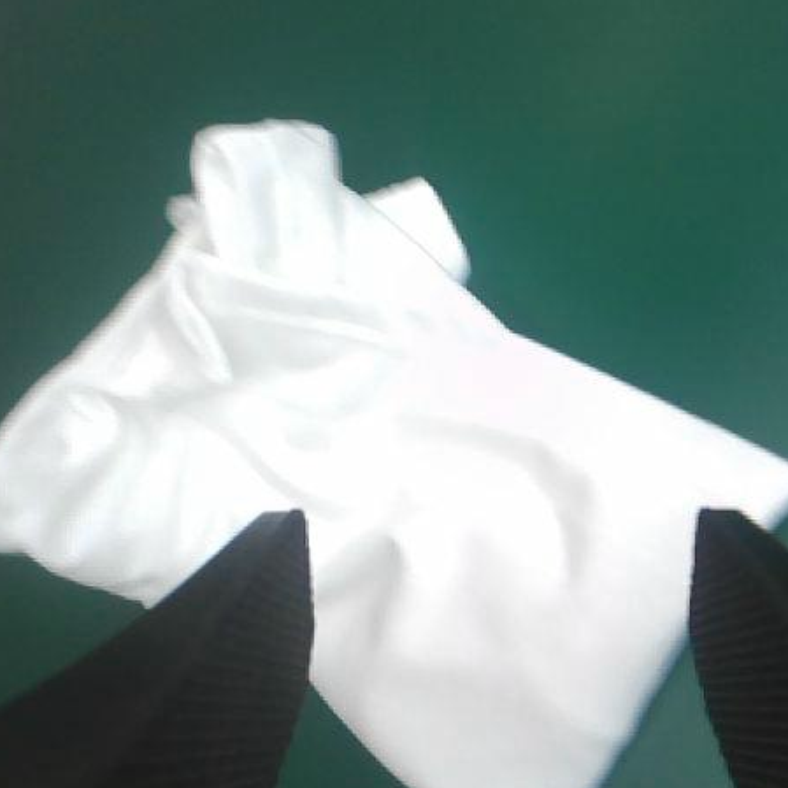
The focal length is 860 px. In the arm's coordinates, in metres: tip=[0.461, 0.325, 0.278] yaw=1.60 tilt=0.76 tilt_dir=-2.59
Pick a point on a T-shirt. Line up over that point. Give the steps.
T-shirt: at (401, 492)
Spot straight below the gripper: (721, 589)
Error right in the picture ≈ -0.112 m
Error up in the picture ≈ 0.032 m
Picture right, in the arm's axes = (cos(yaw), sin(yaw)) = (cos(1.60), sin(1.60)) = (-0.029, 1.000)
Picture up, in the arm's axes = (-sin(yaw), cos(yaw)) = (-1.000, -0.029)
Move = error right * picture right + error up * picture up = -0.112 * (-0.029, 1.000) + 0.032 * (-1.000, -0.029) = (-0.029, -0.113) m
New position = tip + move = (0.461, 0.325) + (-0.029, -0.113) = (0.432, 0.212) m
Length of the move = sqrt((-0.029)^2 + (-0.113)^2) = 0.117 m
Lined up before moving (within 0.02 m)? 0.117 >= 0.02, so no
